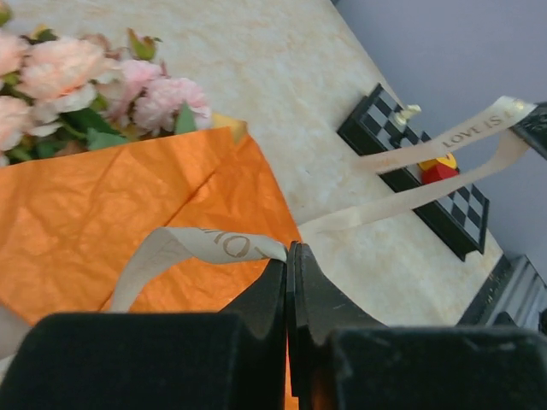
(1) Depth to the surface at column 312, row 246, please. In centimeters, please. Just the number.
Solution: 45.5
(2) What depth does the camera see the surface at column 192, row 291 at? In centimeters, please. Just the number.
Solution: 32.1
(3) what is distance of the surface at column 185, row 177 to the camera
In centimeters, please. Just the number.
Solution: 34.2
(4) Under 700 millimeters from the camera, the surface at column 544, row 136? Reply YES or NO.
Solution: YES
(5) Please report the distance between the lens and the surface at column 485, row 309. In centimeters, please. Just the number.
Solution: 59.3
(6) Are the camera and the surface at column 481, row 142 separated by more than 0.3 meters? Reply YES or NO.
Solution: YES
